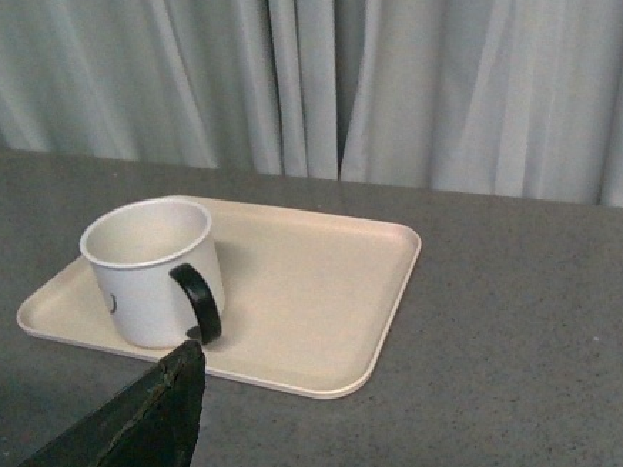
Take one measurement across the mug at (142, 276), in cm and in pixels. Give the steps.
True span ≈ 8.4 cm
Opposite edges: (99, 284), (218, 264)
Span in the image = √((218 − 99)² + (284 − 264)²) = 121 px
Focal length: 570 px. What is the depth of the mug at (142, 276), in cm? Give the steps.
Distance from the camera = focal length × true span / span in the image = 570 × 8.4 / 121 = 39.6 cm
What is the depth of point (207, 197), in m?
0.660
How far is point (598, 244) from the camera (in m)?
0.559
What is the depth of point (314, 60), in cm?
60.1
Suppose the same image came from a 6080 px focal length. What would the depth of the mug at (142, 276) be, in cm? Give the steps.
Distance from the camera = focal length × true span / span in the image = 6080 × 8.4 / 121 = 422.1 cm
